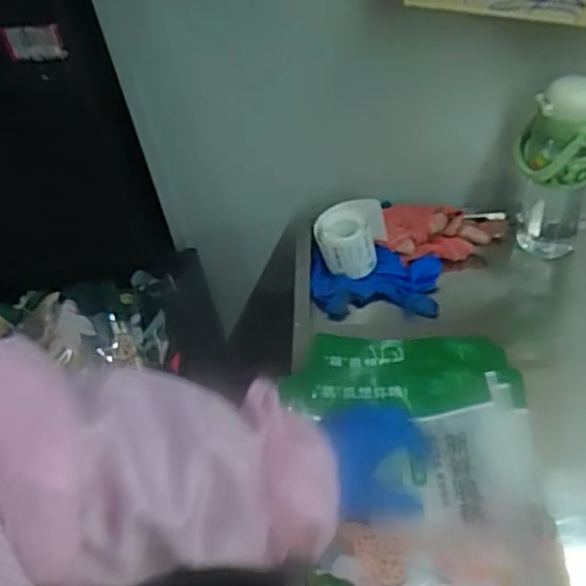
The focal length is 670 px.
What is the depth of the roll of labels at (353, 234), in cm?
83.5
